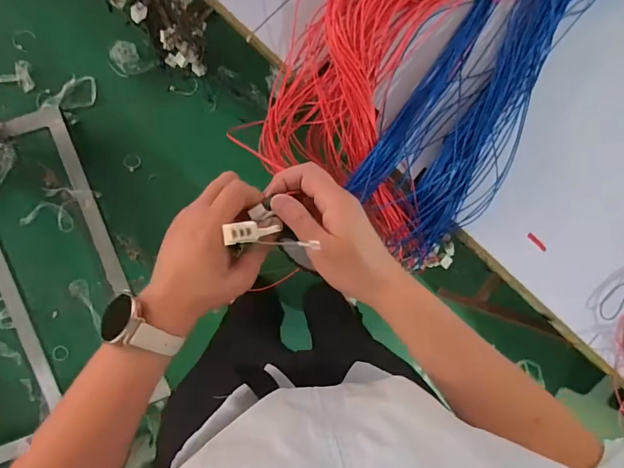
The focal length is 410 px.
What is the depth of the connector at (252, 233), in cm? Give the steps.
Opposite edges: (222, 235), (282, 228)
Physical size ≈ 4.5 cm
Size in pixels = √((282 - 222)² + (235 - 228)²) = 60 px
Distance = focal length · physical size / size in pixels = 410 · 4.5 / 60 = 30.8 cm
